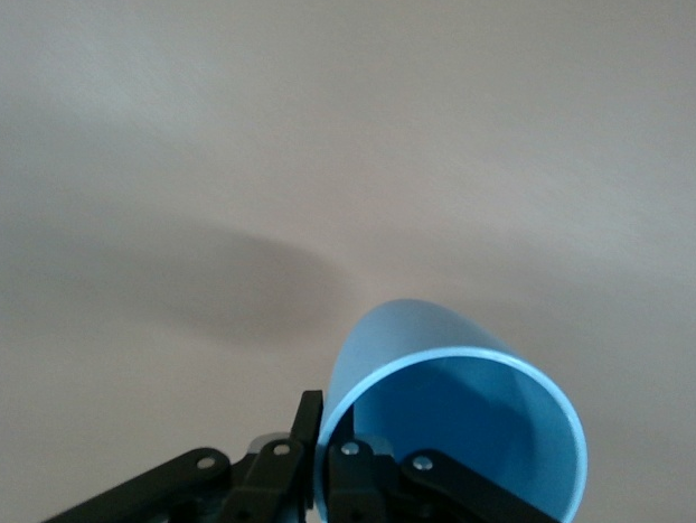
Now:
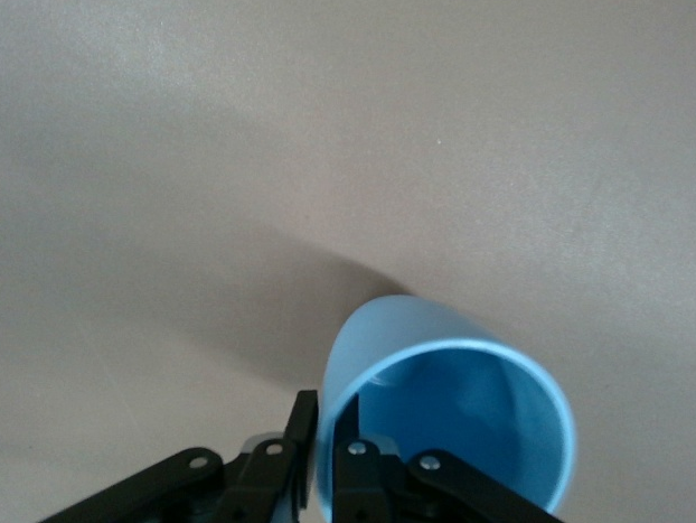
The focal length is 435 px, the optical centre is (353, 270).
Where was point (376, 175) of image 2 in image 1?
[494, 275]
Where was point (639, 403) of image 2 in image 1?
[676, 394]
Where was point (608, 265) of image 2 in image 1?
[647, 310]
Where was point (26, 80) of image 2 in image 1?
[259, 246]
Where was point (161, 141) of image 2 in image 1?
[351, 273]
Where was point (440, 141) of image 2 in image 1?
[533, 248]
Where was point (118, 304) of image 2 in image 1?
[325, 382]
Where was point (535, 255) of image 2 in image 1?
[600, 310]
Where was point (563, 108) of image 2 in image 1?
[609, 216]
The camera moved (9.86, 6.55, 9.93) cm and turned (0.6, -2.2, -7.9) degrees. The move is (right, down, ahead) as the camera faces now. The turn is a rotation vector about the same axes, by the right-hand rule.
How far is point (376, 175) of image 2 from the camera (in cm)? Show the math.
Same point in image 1: (494, 275)
Lens distortion: small
Without the rotation = (494, 275) rotated by (-0.6, 2.2, 7.9) degrees = (510, 300)
Shift in x = 510 - 376 = 134 px
Pixels from centre = 510 - 353 = 157 px
Depth = (focal length * move right - pixels from centre * move ahead) / shift = (435 * 9.86 - 157 * 9.93) / 134 = (4289.1 - 1559.01) / 134 = 2730.09 / 134 = 20.4 cm
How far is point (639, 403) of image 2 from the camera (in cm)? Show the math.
Same point in image 1: (676, 394)
Lens distortion: small
Without the rotation = (676, 394) rotated by (-0.6, 2.2, 7.9) degrees = (682, 449)
Shift in y = 449 - 403 = 46 px
Pixels from centre = 449 - 270 = 179 px
Depth = (focal length * move down - pixels from centre * move ahead) / shift = (435 * 6.55 - 179 * 9.93) / 46 = (2849.25 - 1777.47) / 46 = 1071.78 / 46 = 23.3 cm
